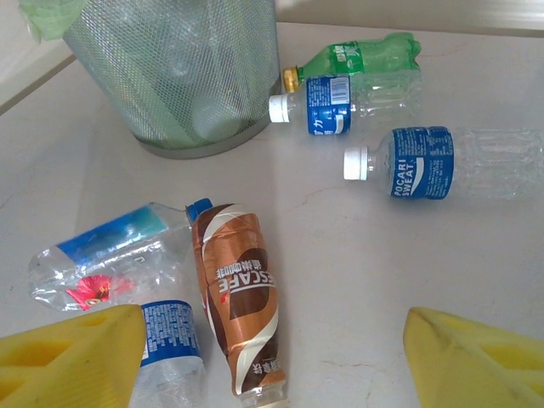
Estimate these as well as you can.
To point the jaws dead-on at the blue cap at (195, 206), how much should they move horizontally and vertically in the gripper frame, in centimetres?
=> Move the gripper 7.1 centimetres to the left and 6.6 centimetres down.
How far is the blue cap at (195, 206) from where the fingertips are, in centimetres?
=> About 22.4 centimetres straight-line.
